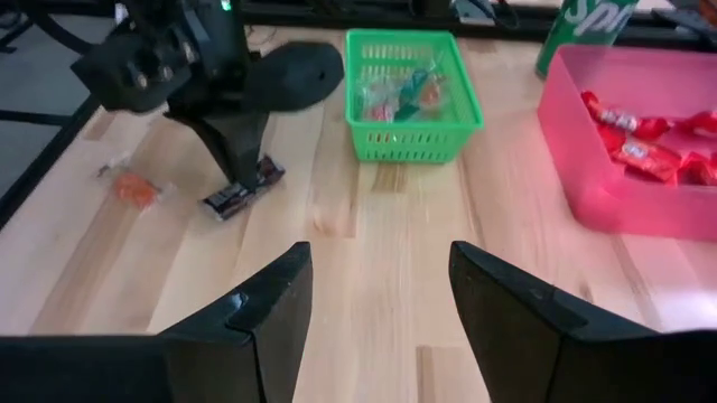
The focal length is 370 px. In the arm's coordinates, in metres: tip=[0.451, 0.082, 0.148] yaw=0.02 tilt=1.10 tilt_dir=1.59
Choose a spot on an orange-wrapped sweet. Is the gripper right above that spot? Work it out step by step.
Orange-wrapped sweet: pixel (136, 189)
Going straight down, the gripper lands at: (370, 394)
Error right in the image ≈ -0.197 m
Error up in the image ≈ 0.151 m
Image right, in the arm's axes = (cos(yaw), sin(yaw)) = (cos(0.02), sin(0.02)) = (1.000, 0.020)
Image up, in the arm's axes = (-sin(yaw), cos(yaw)) = (-0.020, 1.000)
Move = error right × image right + error up × image up = -0.197 × (1.000, 0.020) + 0.151 × (-0.020, 1.000) = (-0.200, 0.147) m
New position = tip + move = (0.451, 0.082) + (-0.200, 0.147) = (0.251, 0.229) m
Distance to move = √((-0.200)² + 0.147²) = 0.248 m
Lined up (within 0.02 m)? 0.248 ≥ 0.02, so no
